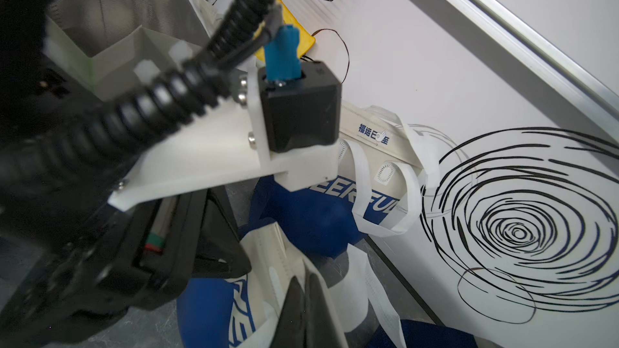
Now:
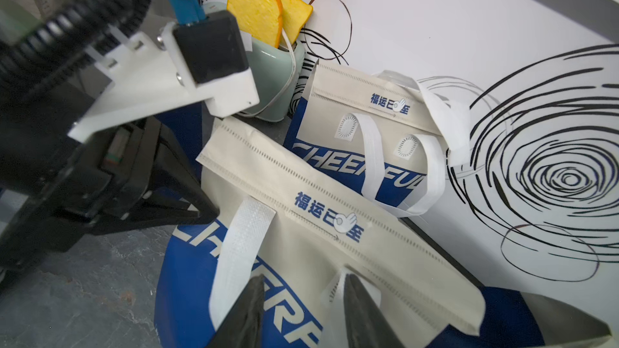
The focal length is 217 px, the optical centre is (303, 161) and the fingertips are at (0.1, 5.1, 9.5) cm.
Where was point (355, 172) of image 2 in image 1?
[339, 195]
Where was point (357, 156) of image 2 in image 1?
[342, 179]
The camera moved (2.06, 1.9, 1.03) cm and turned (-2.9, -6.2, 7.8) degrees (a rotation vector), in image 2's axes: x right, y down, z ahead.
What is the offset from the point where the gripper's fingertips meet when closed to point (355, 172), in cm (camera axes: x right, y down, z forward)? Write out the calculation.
In image 1: (339, 195)
Lens distortion: small, but non-square pixels can throw off triangulation
Depth by eye: about 29.6 cm
Right of the camera = (x - centre x) * depth / focal length = (355 - 303) * 29.6 / 217 = 7.1 cm
Down from the camera = (y - centre y) * depth / focal length = (172 - 161) * 29.6 / 217 = 1.5 cm
Offset = (right, down, depth) - fingertips = (7.1, 1.5, 29.6) - (0.1, 5.1, 9.5) = (7.0, -3.6, 20.1) cm
Would the fingertips close on that exact spot? no
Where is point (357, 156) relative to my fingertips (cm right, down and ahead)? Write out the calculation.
In image 1: (342, 179)
Lens distortion: small, but non-square pixels can throw off triangulation
Depth by eye: about 28.1 cm
Right of the camera = (x - centre x) * depth / focal length = (357 - 303) * 28.1 / 217 = 7.0 cm
Down from the camera = (y - centre y) * depth / focal length = (156 - 161) * 28.1 / 217 = -0.6 cm
Offset = (right, down, depth) - fingertips = (7.0, -0.6, 28.1) - (0.1, 5.1, 9.5) = (6.9, -5.7, 18.6) cm
Would the fingertips close on that exact spot? no
